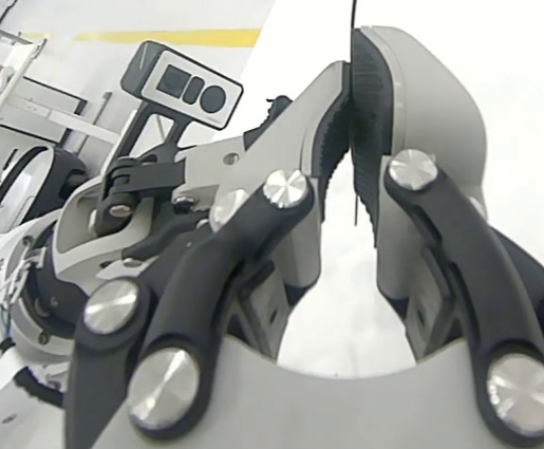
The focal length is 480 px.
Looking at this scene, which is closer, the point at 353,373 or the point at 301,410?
the point at 301,410

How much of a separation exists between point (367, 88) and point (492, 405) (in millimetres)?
71

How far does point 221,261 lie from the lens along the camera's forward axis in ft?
0.276

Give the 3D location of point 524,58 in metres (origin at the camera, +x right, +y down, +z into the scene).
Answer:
(0.175, -0.109, 0.288)

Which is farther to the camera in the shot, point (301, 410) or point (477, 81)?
point (477, 81)

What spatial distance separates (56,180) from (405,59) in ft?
9.647

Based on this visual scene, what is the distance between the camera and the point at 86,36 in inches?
172.54

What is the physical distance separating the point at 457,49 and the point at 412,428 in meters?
0.338

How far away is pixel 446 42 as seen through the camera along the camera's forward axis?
34.7 centimetres

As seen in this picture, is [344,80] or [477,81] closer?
[344,80]

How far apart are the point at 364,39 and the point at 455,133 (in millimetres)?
35

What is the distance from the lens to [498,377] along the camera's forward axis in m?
0.063

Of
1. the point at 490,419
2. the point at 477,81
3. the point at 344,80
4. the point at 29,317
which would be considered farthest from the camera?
the point at 477,81

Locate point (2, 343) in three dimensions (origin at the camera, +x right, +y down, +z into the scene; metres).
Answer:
(-0.121, 0.046, 0.275)

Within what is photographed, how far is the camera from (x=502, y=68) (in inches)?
11.86

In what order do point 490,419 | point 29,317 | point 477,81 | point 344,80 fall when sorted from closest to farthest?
point 490,419, point 344,80, point 29,317, point 477,81

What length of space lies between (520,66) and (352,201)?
167 mm

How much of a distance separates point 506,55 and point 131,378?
1.047 ft

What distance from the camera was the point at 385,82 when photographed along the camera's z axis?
0.100 metres

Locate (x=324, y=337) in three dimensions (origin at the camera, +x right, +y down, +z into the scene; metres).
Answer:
(0.041, 0.072, 0.379)

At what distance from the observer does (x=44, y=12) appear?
5.449 m

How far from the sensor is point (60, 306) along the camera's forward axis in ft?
0.900

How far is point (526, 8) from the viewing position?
0.957 feet
